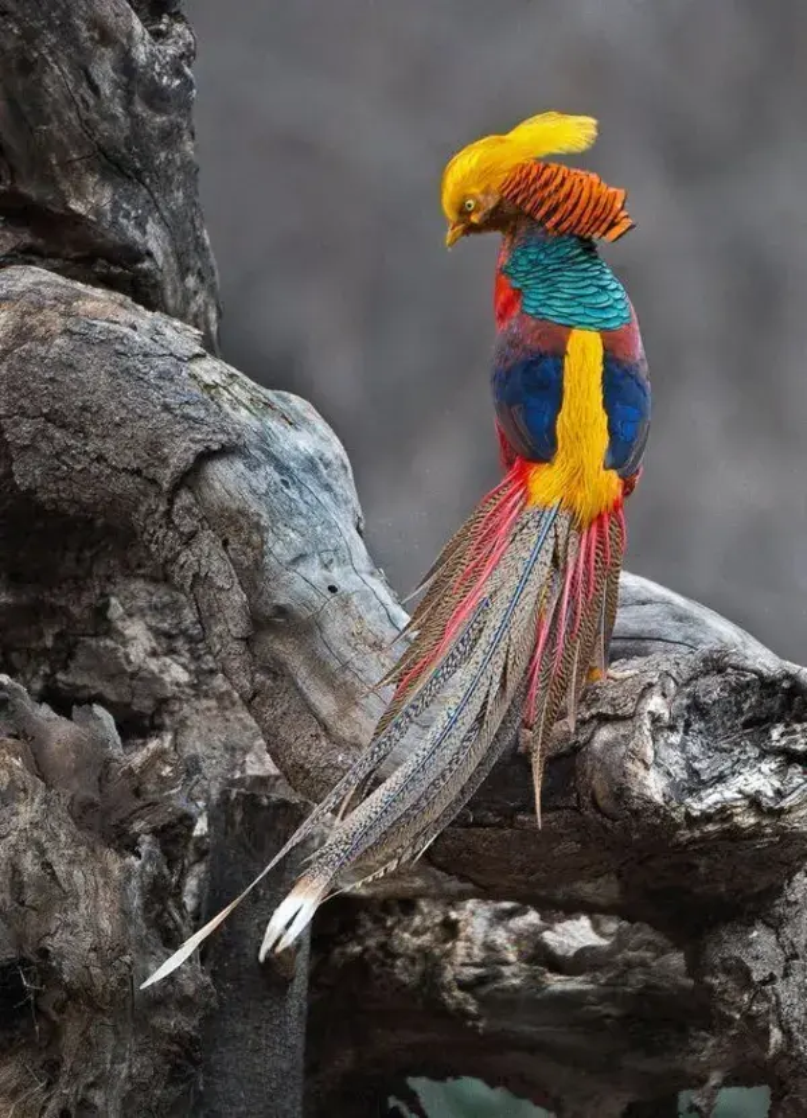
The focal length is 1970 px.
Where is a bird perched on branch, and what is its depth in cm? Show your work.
Pixel: (515, 537)
Edges: (280, 947), (596, 127)
Size in the image = √((596 − 280)² + (947 − 127)²) = 879 px
Physical size ≈ 62.0 cm
Depth = focal length × physical size / size in the image = 1970 × 62.0 / 879 = 139.0 cm
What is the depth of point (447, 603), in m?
1.363
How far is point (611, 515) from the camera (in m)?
1.408
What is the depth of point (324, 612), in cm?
142.0
